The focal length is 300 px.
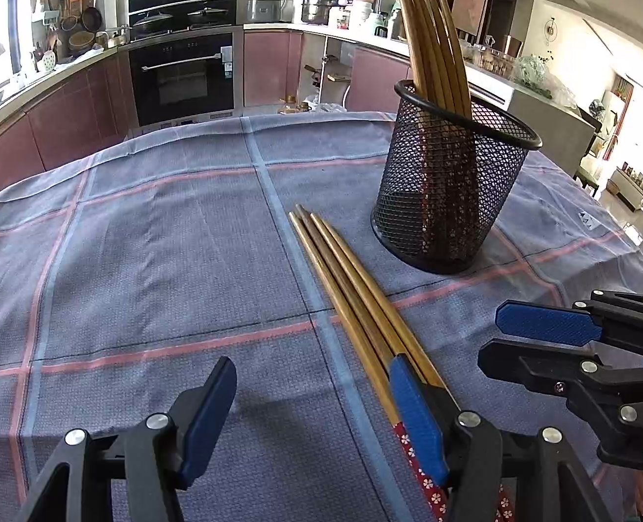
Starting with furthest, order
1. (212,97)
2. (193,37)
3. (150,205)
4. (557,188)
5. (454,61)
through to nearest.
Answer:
1. (212,97)
2. (193,37)
3. (557,188)
4. (150,205)
5. (454,61)

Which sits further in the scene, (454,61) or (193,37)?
(193,37)

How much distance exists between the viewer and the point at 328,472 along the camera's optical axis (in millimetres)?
98

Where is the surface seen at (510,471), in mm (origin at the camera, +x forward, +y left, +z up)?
(56, -53, -56)

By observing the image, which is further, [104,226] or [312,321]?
[104,226]

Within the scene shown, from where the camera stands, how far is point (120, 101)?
1.58 meters

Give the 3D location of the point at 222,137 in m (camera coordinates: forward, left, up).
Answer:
(0.268, 0.094, 0.122)

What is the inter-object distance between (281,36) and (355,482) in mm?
2410

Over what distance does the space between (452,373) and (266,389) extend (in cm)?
9.0

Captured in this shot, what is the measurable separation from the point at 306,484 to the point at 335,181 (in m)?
0.21

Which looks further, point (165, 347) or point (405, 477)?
point (165, 347)

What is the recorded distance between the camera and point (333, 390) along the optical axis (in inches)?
4.86

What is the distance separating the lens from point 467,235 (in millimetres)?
165

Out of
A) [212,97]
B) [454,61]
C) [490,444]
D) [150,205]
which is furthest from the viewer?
[212,97]

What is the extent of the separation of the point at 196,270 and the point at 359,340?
0.316 ft

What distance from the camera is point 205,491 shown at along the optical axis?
85 millimetres

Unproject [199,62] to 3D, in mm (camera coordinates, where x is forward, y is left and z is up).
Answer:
(1695, 842, 1437)

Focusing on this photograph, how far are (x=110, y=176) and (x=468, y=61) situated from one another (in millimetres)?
1110

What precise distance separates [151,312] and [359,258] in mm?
122

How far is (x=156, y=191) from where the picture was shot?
20.7 cm

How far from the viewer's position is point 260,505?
0.278 feet

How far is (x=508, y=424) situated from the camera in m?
0.11

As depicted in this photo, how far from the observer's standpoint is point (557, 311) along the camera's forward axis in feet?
0.38
